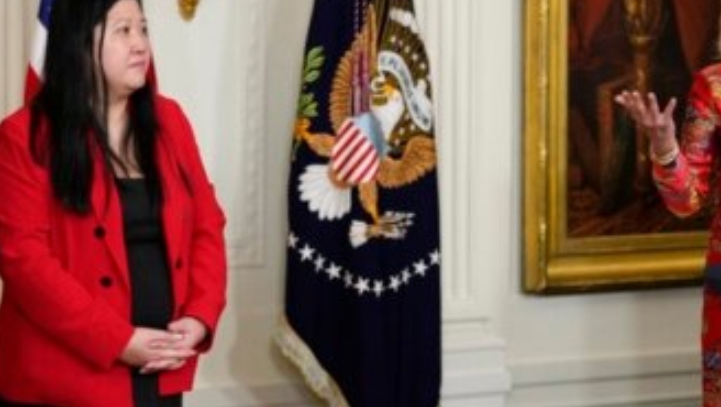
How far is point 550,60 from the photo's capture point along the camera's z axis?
7.61m

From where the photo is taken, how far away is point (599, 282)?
25.5 ft

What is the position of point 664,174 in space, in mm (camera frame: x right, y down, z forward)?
(697, -66, 4880)

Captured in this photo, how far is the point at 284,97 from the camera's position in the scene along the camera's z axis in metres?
7.07

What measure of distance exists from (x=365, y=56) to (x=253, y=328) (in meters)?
0.97

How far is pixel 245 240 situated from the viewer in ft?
23.0

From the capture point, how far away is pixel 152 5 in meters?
6.81

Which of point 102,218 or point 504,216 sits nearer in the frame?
point 102,218

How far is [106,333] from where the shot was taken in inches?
180

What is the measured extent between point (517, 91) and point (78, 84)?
317 centimetres

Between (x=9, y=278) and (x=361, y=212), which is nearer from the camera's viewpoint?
(x=9, y=278)

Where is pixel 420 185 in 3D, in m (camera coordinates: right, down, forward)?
(0.20, -0.06, 6.96)

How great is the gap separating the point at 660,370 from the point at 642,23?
4.27 feet

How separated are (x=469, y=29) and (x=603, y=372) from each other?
1407mm

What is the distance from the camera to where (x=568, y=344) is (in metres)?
7.83

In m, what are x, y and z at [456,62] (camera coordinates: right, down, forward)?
(0.33, -0.49, 7.40)

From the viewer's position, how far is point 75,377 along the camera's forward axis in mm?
4629

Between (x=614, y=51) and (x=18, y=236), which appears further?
(x=614, y=51)

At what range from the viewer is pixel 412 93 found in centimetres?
694

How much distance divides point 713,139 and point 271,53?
2.35 m

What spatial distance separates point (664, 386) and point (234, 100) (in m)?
2.15
